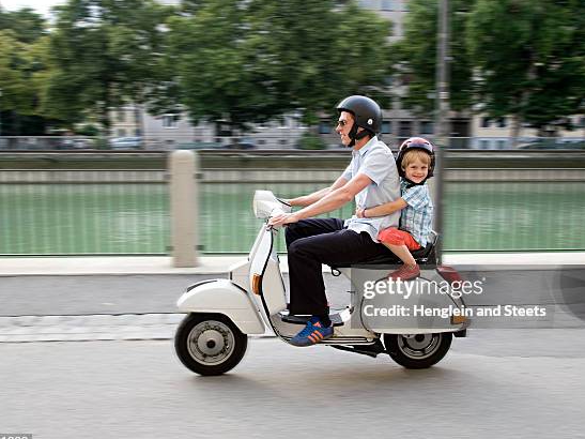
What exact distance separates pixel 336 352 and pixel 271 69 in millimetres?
35492

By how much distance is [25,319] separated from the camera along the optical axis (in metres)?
6.00

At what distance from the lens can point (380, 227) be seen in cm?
446

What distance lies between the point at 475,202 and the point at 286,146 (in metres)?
3.98

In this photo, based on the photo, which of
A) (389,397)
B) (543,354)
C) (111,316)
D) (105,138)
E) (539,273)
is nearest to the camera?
(389,397)

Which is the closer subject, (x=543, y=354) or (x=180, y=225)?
(x=543, y=354)

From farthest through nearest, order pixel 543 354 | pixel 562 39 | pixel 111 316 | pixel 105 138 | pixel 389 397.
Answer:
pixel 562 39 > pixel 105 138 > pixel 111 316 > pixel 543 354 > pixel 389 397

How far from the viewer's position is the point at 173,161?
25.6 ft

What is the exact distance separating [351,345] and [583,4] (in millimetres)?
38276

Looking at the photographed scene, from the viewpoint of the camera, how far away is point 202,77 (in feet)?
131

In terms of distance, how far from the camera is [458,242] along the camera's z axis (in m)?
8.65

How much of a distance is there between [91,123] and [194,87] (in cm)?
997

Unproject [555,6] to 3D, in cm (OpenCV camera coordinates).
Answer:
(1337, -1079, 3726)

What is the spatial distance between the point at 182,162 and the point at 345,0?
118 feet

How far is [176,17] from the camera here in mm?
41337

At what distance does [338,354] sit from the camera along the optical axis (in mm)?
5140

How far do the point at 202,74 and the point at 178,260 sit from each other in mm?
33244

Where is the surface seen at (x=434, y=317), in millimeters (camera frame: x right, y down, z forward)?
(879, 605, 4538)

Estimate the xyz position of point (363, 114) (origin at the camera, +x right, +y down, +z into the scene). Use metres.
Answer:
(0.43, -0.64, 4.44)

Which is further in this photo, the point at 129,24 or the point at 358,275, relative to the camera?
the point at 129,24

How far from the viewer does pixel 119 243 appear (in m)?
8.61

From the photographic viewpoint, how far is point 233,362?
4670 mm

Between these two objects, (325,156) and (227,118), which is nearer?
(325,156)
